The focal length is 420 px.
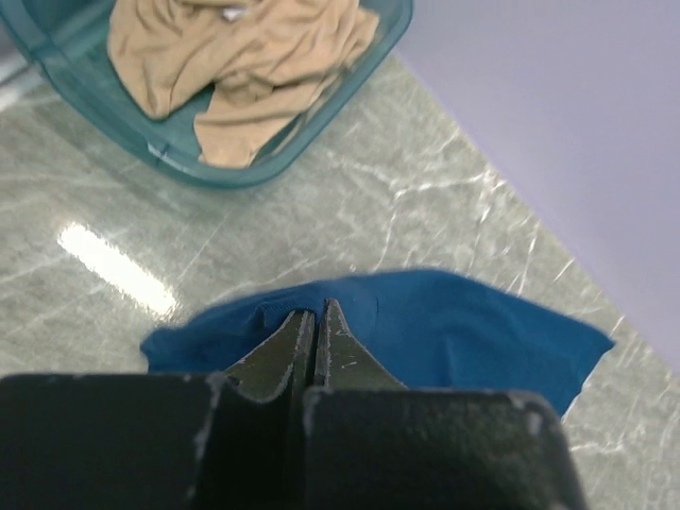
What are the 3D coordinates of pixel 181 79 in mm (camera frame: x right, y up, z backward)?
(-143, 162, -375)

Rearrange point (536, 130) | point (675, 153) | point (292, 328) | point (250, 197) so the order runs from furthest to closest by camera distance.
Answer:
1. point (536, 130)
2. point (675, 153)
3. point (250, 197)
4. point (292, 328)

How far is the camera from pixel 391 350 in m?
0.428

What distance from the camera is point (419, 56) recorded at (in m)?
0.539

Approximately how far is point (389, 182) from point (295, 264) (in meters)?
0.163

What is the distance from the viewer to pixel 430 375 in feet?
1.484

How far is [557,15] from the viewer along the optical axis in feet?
1.381

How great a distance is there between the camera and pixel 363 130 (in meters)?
0.499

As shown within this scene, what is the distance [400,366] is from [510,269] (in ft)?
0.824

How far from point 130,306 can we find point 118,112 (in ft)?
0.512

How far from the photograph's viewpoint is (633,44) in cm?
40.4

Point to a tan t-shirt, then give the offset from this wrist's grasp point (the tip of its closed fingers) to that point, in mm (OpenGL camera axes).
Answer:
(234, 64), offset (-92, 199, -238)

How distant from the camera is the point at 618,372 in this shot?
0.663m

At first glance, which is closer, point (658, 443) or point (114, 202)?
point (114, 202)

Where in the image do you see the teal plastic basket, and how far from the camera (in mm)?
(351, 64), 428 mm

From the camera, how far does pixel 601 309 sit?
0.668 meters

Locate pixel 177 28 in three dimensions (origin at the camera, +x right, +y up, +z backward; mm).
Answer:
(-150, 215, -386)

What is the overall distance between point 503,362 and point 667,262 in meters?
0.289

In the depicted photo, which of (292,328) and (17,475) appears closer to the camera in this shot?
(17,475)
